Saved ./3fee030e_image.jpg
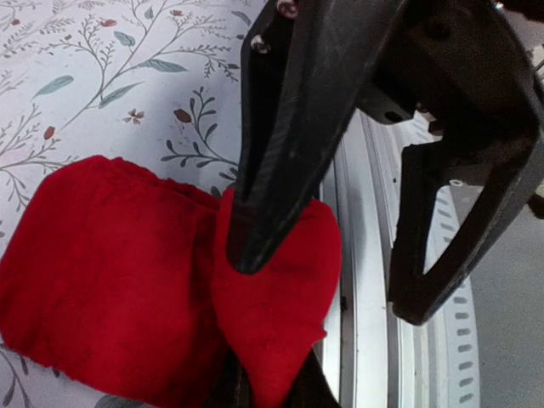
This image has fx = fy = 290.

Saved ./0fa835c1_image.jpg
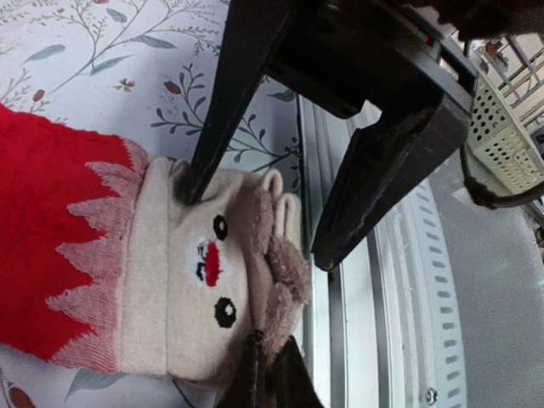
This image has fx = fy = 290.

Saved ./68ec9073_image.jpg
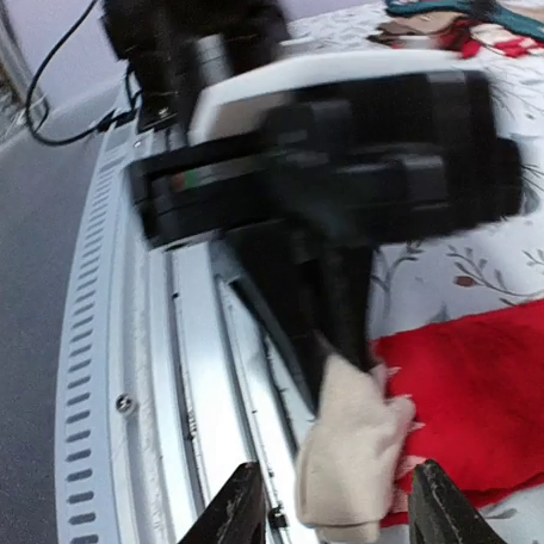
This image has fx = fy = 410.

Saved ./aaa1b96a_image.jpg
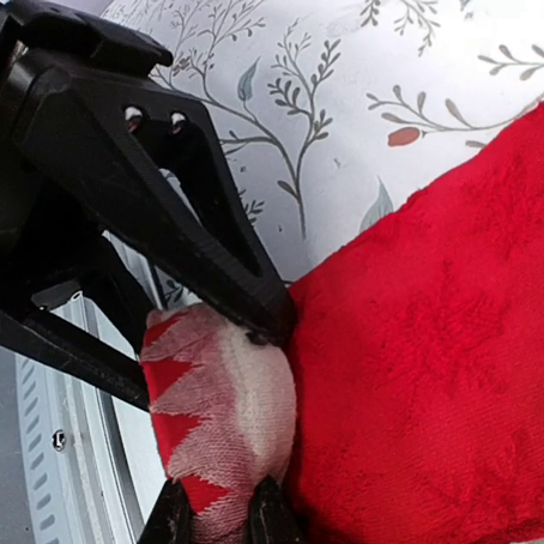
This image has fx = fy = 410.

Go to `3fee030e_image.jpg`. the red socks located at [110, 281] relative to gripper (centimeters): 5.5 left; 2.4 up; 0.4 forward
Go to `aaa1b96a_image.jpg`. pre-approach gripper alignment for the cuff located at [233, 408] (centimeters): 0.2 right; 2.7 up
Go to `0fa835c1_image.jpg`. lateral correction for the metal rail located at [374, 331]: right
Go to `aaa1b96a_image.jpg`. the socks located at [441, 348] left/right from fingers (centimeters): 4.4 right
